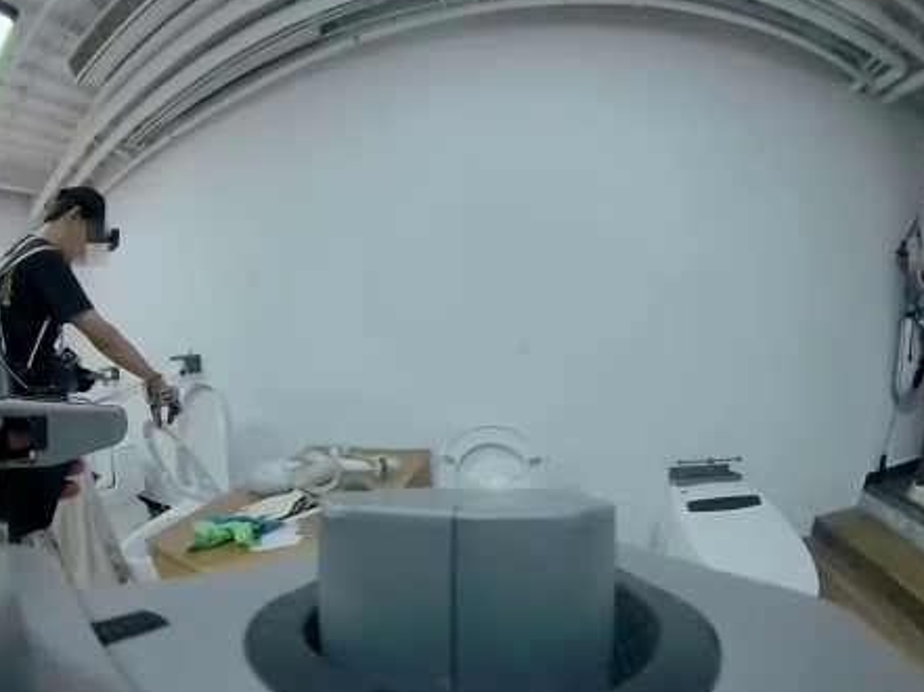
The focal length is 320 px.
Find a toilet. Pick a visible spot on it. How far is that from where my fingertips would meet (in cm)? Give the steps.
Where the fingertips would meet: at (469, 526), depth ≈ 10.7 cm
Toilet: at (493, 456), depth ≈ 97.4 cm
Ahead = object depth − fingertip depth = 97.4 − 10.7 = 86.7 cm
Right of the fingertips ≈ 2.0 cm
Down from the fingertips ≈ 19.4 cm
Distance = √(ahead² + right² + down²) = √(86.7² + 2.0² + 19.4²) = 88.9 cm
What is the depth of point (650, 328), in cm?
107.7
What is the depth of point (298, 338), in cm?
123.3
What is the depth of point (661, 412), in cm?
111.2
